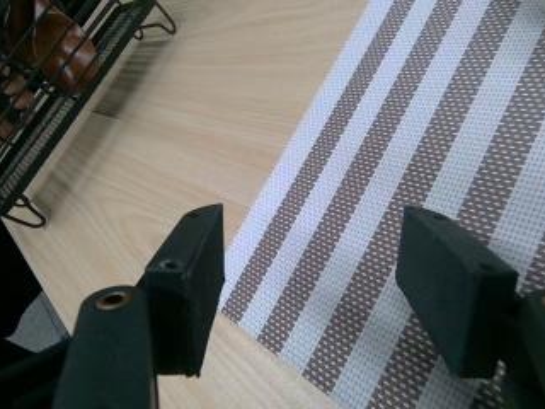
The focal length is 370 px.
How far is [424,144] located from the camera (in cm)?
13.2

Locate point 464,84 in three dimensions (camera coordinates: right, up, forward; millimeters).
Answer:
(70, 44, 134)

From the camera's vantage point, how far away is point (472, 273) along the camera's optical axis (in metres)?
0.064

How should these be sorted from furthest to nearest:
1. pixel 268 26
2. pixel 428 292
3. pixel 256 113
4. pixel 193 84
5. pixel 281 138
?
pixel 193 84 > pixel 268 26 > pixel 256 113 > pixel 281 138 > pixel 428 292

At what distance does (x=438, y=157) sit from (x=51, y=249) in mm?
263

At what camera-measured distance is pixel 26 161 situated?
1.055 feet

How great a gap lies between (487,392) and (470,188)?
2.29 inches

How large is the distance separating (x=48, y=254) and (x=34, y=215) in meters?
0.066

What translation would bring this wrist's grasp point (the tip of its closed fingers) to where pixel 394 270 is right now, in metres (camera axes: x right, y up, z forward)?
(0.029, -0.015, 0.006)

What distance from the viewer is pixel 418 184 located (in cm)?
12.7

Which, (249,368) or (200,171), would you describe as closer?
(249,368)

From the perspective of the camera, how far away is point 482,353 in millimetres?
67

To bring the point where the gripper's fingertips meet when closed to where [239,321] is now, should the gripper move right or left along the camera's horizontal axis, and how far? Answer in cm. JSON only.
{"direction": "left", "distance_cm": 2.3}

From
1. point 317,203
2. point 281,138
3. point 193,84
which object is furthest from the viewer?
point 193,84

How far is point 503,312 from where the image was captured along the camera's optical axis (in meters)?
0.065

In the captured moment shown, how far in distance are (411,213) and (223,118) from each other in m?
0.150

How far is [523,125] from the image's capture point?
0.115m

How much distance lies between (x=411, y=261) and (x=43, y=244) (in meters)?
0.283

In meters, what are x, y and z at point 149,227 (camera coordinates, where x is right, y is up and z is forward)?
(-0.069, -0.013, 0.208)

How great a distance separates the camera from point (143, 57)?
33.7 cm

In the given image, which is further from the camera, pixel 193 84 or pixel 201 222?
pixel 193 84

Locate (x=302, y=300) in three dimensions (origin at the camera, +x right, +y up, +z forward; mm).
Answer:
(11, -34, 133)

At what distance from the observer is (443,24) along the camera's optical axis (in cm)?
15.2

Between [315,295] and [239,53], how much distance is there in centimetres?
17.2

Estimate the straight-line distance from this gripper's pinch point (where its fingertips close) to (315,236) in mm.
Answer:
30

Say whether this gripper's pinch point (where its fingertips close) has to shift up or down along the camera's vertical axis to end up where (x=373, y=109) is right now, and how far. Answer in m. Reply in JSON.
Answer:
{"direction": "up", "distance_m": 0.046}

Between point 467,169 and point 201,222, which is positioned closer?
point 201,222
